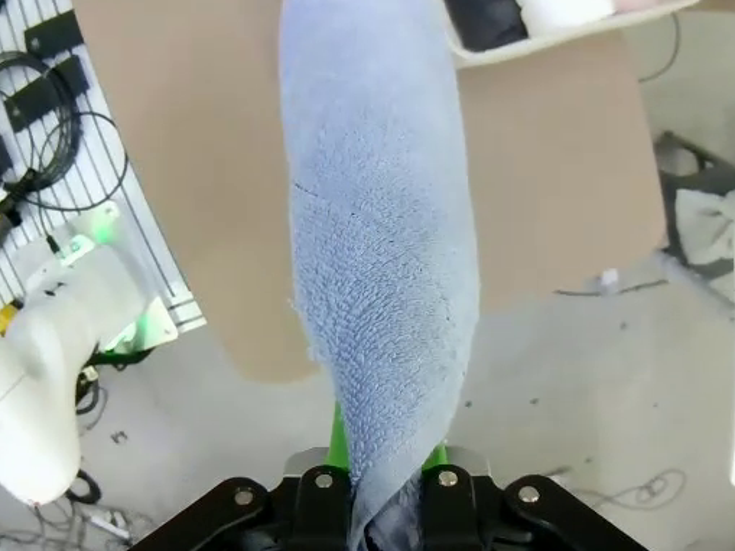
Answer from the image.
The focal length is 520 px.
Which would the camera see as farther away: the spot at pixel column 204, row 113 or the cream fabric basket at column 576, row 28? The spot at pixel column 204, row 113.
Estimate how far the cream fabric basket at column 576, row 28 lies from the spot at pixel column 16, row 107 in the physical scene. About 76.8cm.
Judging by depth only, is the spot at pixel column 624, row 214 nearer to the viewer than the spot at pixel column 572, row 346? Yes.
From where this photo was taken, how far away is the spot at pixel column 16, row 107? About 65.2cm.
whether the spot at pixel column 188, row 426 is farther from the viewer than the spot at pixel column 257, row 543 Yes.
